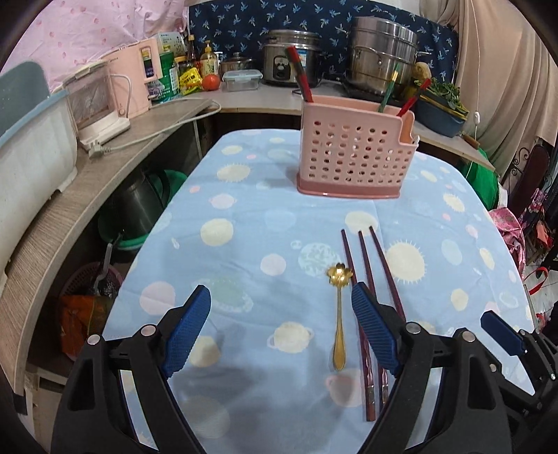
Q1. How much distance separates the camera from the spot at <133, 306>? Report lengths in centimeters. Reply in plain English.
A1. The spot at <133, 306> lies at roughly 19.8 cm from the camera.

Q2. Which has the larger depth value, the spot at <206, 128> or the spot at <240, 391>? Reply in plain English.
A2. Looking at the spot at <206, 128> and the spot at <240, 391>, the one further back is the spot at <206, 128>.

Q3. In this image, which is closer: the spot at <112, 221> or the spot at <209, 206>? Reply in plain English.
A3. From the camera's viewpoint, the closer of the spot at <112, 221> and the spot at <209, 206> is the spot at <209, 206>.

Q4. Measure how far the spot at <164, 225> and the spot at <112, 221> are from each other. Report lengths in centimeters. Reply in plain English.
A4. The direct distance between the spot at <164, 225> and the spot at <112, 221> works out to 35.5 cm.

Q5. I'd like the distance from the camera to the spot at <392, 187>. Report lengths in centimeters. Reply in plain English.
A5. Measured from the camera, the spot at <392, 187> is 32.4 cm away.

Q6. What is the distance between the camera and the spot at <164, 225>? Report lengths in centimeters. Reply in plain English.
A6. From where the picture was taken, the spot at <164, 225> is about 28.5 cm away.

